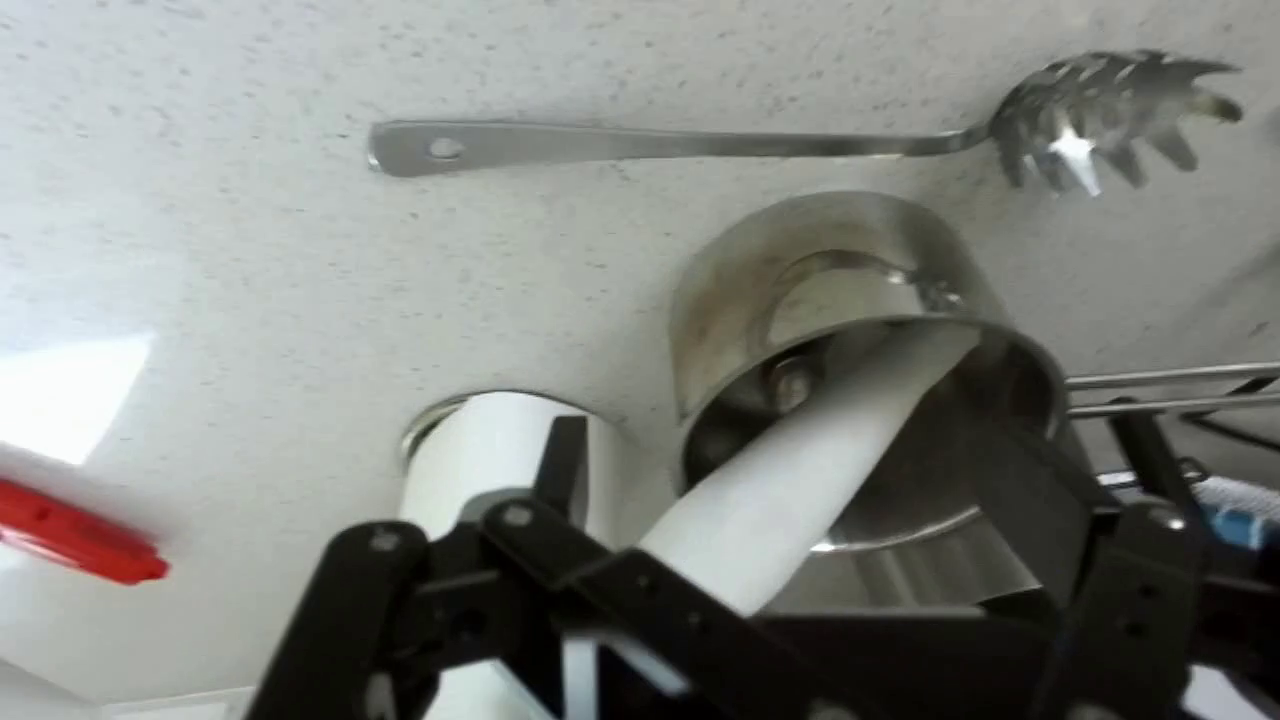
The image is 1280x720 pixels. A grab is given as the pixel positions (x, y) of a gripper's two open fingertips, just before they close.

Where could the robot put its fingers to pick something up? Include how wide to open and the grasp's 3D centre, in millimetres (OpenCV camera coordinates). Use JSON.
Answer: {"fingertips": [[1115, 182], [1162, 30]], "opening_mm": 71, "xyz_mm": [211, -107, 315]}

